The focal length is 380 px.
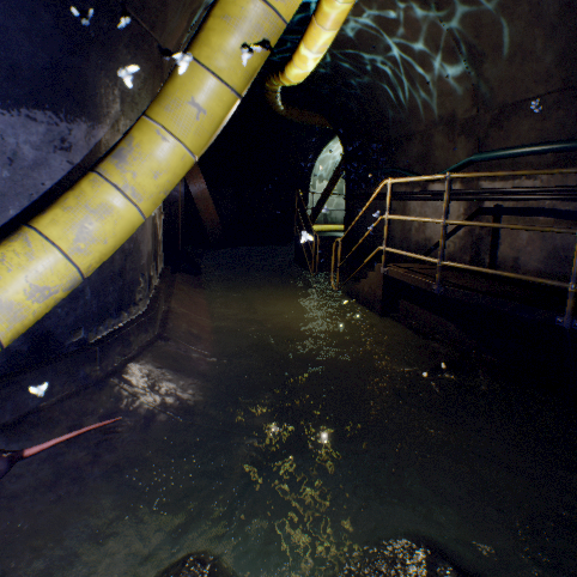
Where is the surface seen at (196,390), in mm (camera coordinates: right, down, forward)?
(-787, 858, 3332)

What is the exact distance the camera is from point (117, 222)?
2.08 metres

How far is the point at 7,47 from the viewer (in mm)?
1980

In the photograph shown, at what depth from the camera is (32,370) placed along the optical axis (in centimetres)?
242

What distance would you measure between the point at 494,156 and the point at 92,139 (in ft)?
16.2

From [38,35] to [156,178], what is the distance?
113 cm

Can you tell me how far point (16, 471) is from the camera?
6.88 ft

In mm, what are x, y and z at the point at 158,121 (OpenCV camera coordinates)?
(-748, -965, 2103)

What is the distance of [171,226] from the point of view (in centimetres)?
580

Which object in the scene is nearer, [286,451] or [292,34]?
[286,451]

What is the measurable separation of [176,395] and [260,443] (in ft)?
2.63

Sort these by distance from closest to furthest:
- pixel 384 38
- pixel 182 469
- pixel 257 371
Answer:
pixel 182 469 < pixel 257 371 < pixel 384 38

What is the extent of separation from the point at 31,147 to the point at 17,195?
1.01 feet

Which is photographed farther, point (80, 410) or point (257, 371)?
point (257, 371)

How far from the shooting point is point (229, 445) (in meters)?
2.76

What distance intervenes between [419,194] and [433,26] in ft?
8.81

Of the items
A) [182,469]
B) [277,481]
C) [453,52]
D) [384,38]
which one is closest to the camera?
[182,469]

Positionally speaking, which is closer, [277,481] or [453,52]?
[277,481]

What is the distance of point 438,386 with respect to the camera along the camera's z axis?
12.5 feet

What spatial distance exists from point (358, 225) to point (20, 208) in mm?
8291

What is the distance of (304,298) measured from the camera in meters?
7.59

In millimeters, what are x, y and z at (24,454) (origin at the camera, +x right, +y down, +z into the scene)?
(-1311, 812, 1935)

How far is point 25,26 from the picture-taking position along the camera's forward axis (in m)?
2.03
